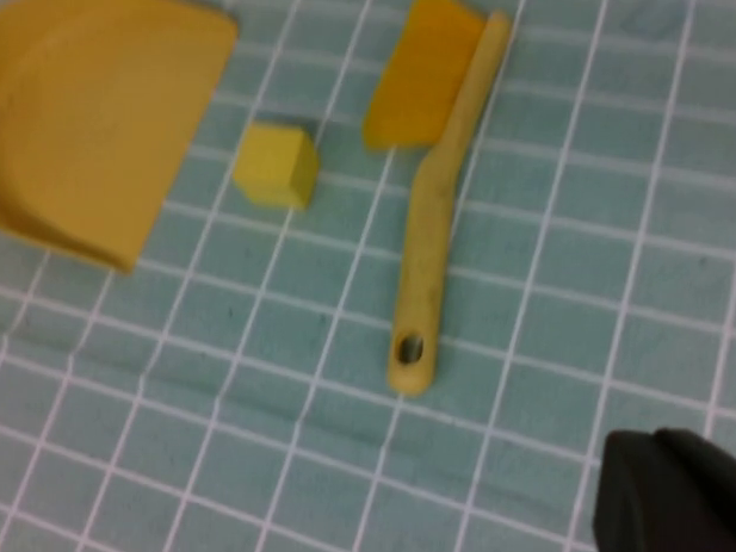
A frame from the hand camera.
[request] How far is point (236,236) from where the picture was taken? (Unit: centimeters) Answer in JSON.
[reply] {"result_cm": 43.2}
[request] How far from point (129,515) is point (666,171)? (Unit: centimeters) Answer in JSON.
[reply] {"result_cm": 34.3}
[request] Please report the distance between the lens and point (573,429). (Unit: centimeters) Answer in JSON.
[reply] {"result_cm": 35.5}
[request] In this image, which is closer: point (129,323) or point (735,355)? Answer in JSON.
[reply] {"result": "point (735,355)"}
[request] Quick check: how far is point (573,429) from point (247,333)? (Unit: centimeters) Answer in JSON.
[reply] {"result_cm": 18.3}
